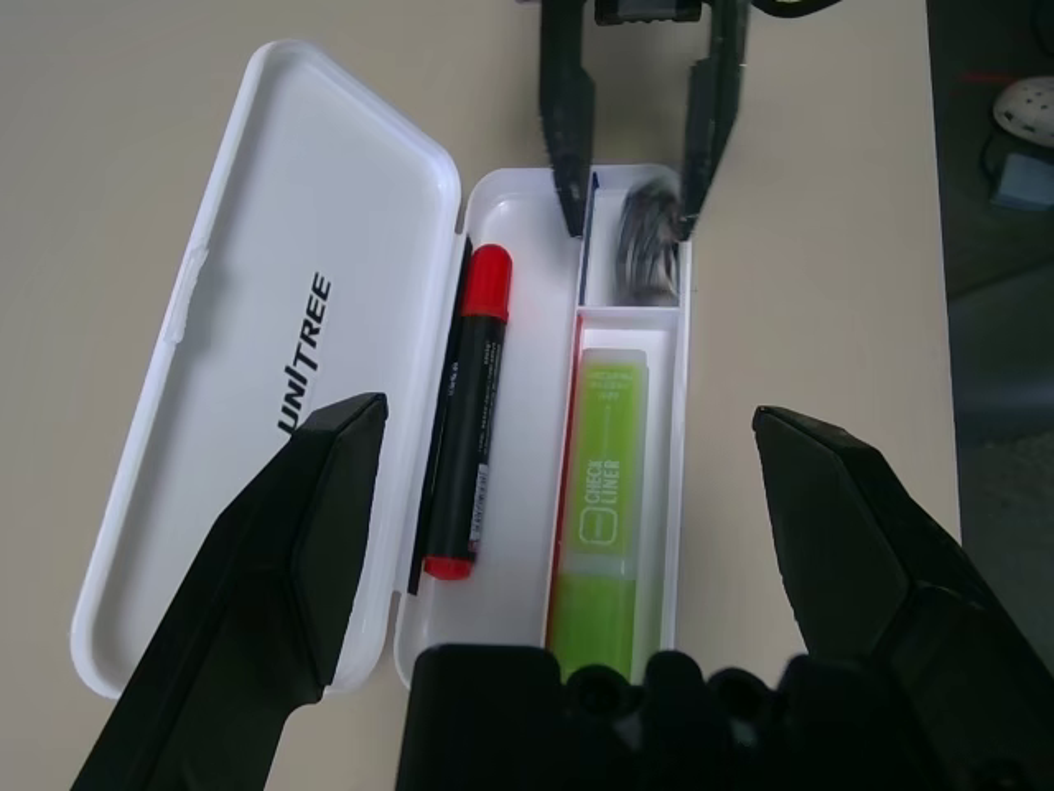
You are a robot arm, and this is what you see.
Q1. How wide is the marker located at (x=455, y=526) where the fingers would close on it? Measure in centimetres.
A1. 1.5

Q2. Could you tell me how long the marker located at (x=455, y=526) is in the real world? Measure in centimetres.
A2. 12.5

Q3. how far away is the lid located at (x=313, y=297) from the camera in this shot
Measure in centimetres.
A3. 21.2

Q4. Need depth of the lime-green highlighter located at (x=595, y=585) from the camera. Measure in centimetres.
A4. 20.3

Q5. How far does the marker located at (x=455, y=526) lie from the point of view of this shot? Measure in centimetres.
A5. 21.5

